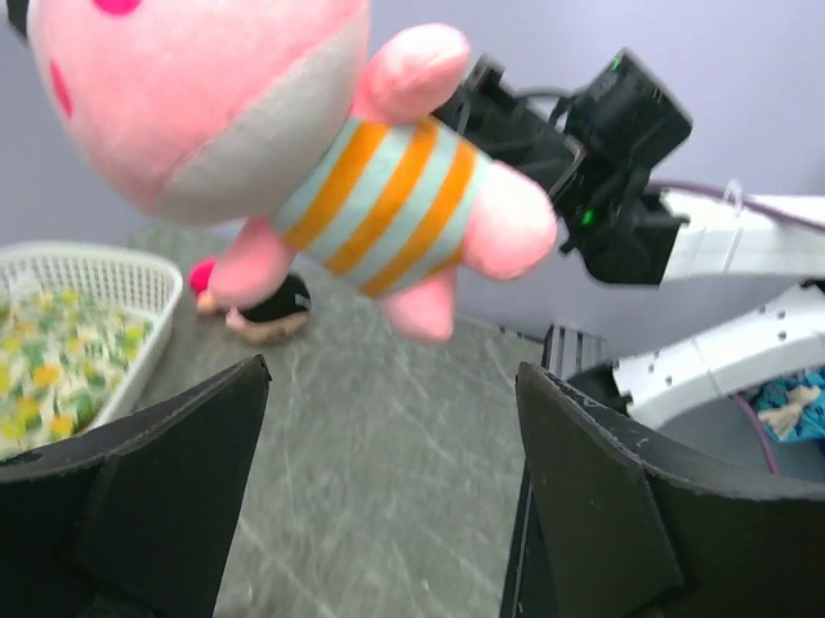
Along the direction of approach, how far does the pink-hatted doll near (219, 110) lie ahead of the tips? No need to be exact.

2 in.

Is the pink-hatted doll near (219, 110) located on the left relative to the gripper in this image?

Yes.

